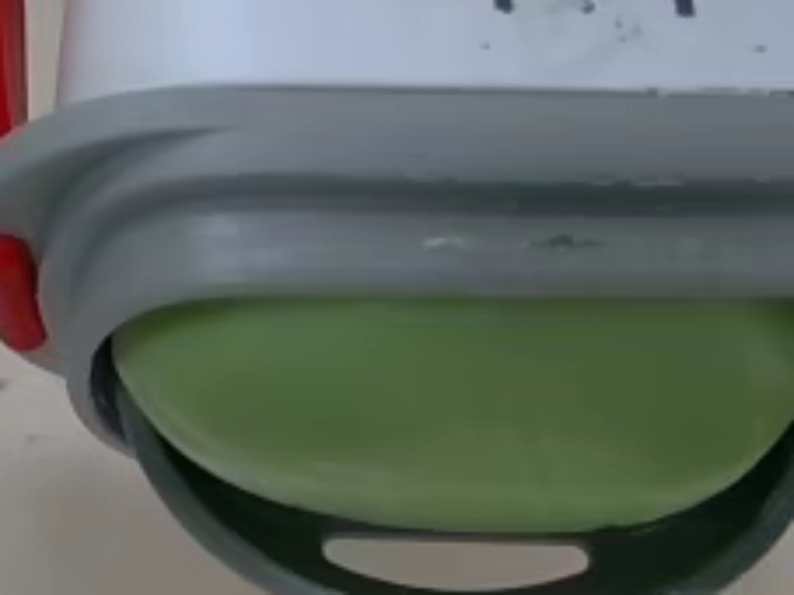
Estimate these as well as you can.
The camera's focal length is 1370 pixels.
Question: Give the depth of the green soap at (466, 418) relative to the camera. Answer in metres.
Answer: Looks like 0.087 metres.

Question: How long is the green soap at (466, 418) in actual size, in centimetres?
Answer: 4.1 centimetres end to end.

